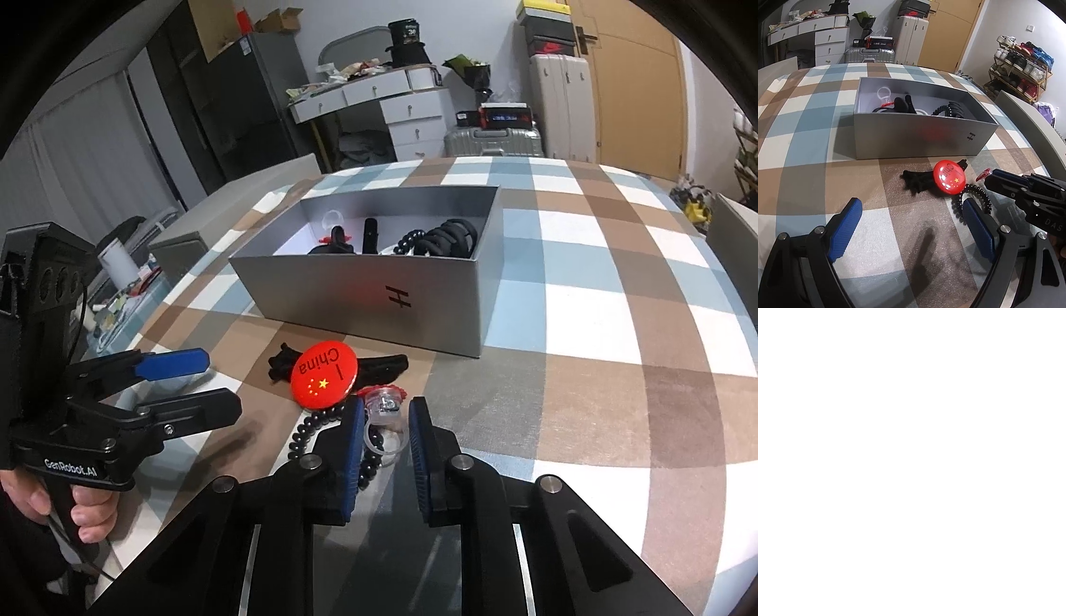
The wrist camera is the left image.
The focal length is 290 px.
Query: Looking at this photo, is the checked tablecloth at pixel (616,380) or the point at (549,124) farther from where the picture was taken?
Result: the point at (549,124)
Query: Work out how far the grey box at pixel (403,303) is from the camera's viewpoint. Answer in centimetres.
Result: 15.1 cm
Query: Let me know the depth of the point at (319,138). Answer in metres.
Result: 1.685 m
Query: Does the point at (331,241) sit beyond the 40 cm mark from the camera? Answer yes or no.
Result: no
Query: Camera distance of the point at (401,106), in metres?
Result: 1.271 m
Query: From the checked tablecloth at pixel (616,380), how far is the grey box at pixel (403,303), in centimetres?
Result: 12.7 cm
